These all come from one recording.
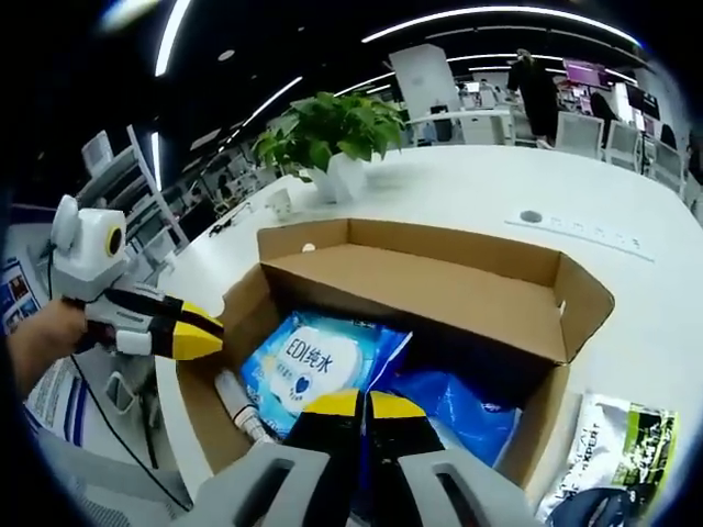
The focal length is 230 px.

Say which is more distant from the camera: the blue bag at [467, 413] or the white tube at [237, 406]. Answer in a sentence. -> My answer is the white tube.
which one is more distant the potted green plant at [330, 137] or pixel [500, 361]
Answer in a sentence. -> The potted green plant at [330, 137] is further away.
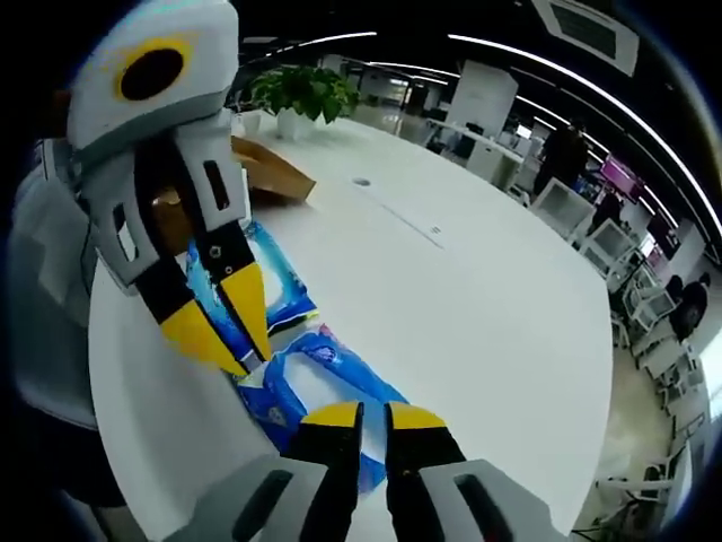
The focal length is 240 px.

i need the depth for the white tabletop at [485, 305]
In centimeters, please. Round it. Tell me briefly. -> Around 32 cm.
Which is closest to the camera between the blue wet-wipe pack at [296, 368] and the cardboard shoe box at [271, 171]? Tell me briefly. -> The blue wet-wipe pack, by the look of it.
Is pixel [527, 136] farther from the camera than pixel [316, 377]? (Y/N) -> Y
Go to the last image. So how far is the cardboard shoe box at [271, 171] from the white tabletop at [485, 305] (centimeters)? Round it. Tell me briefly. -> About 37 cm, straight-line.
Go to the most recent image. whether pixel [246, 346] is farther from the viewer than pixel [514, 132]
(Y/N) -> N
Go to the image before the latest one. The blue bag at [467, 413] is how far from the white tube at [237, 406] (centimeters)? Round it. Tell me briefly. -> Estimated: 20 cm.
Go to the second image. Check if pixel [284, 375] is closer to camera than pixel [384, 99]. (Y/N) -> Y
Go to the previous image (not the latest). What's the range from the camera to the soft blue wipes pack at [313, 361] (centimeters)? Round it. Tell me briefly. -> Somewhere near 17 cm.
